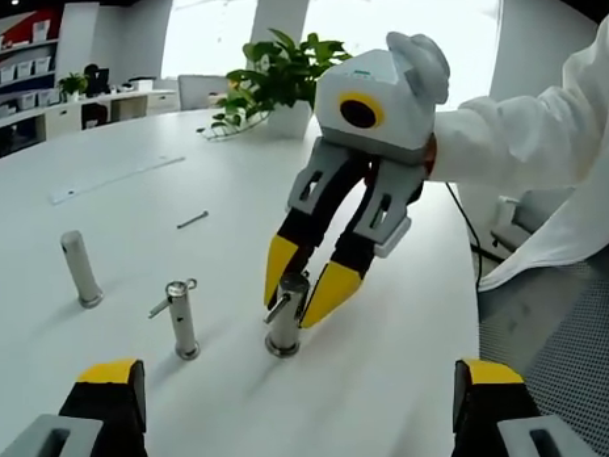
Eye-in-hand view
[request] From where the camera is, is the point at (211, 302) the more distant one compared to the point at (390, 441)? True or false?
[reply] True
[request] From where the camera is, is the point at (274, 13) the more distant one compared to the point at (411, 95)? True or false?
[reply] True
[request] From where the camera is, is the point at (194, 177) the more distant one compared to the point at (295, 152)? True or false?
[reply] False
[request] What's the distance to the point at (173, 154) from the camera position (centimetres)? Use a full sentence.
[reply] Seen from the camera, the point at (173, 154) lies at a depth of 55.3 centimetres.
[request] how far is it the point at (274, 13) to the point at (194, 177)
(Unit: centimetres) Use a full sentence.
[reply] The 3D distance between the point at (274, 13) and the point at (194, 177) comes to 280.6 centimetres.
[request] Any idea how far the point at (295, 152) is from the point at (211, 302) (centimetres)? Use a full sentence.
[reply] The distance of the point at (295, 152) from the point at (211, 302) is about 54.7 centimetres.
